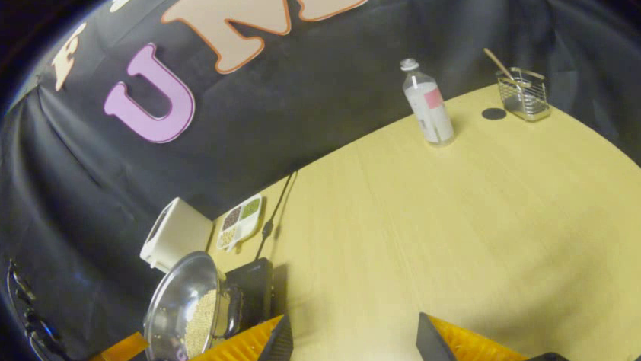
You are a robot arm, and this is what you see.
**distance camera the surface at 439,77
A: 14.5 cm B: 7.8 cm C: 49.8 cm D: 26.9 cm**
C: 49.8 cm

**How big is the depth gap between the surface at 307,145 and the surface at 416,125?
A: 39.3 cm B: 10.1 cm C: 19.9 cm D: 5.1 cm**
B: 10.1 cm

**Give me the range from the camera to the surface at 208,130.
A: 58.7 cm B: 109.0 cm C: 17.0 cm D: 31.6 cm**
A: 58.7 cm

